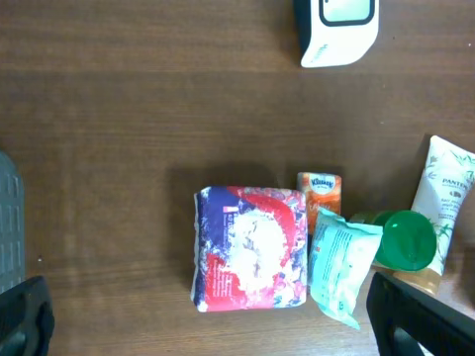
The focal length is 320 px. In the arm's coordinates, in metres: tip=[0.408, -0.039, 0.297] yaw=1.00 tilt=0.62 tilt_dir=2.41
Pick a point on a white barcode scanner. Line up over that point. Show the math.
White barcode scanner: at (336, 23)
Spot straight below the gripper: (182, 243)
Gap right in the picture ≈ 0.178 m
Gap up in the picture ≈ 0.267 m
Picture right, in the arm's axes = (cos(yaw), sin(yaw)) = (cos(1.00), sin(1.00)) = (0.540, 0.841)
Picture up, in the arm's axes = (-sin(yaw), cos(yaw)) = (-0.841, 0.540)
Move = gap right × picture right + gap up × picture up = 0.178 × (0.540, 0.841) + 0.267 × (-0.841, 0.540) = (-0.128, 0.294) m
New position = tip + move = (0.408, -0.039) + (-0.128, 0.294) = (0.280, 0.255) m
Length of the move = √((-0.128)² + 0.294²) = 0.321 m
Lined up before the move (within 0.02 m)? 0.321 ≥ 0.02, so no
